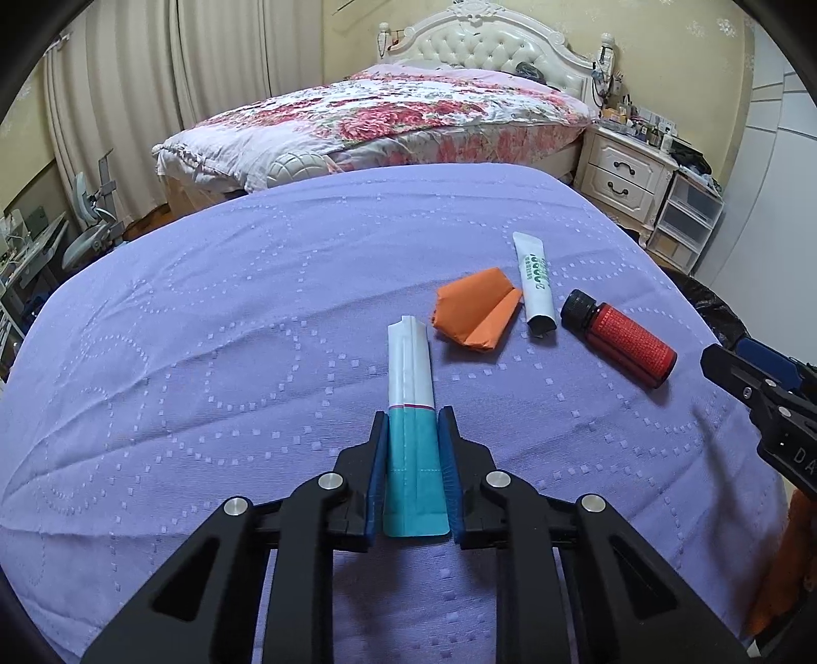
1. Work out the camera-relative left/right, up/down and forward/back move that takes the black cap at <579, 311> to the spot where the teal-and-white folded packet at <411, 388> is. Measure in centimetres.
9.0 cm left, 3.5 cm down, 2.8 cm back.
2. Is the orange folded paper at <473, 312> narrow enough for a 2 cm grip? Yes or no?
No.
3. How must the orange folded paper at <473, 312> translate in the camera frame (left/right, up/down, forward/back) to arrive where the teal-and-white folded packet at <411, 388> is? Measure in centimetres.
3.0 cm left, 3.3 cm down, 2.8 cm back.
